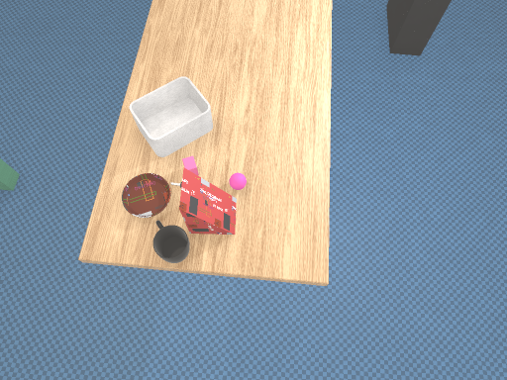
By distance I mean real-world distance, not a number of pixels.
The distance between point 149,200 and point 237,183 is 20.6 cm.
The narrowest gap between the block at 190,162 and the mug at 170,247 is 12.7 cm.
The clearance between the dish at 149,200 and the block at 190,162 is 4.7 cm.
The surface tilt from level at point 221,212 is 56 deg.
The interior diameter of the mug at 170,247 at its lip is 6.7 cm.
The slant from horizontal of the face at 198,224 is 90 deg.
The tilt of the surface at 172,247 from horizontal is 0 deg.
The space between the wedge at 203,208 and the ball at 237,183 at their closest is 1.7 cm.
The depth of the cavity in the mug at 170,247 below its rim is 5.6 cm.
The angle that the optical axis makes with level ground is 66 deg.
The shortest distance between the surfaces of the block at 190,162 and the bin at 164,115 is 5.0 cm.
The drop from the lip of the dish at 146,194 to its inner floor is 1.6 cm.
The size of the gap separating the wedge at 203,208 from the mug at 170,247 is 1.1 cm.
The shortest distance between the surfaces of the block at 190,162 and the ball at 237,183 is 7.6 cm.
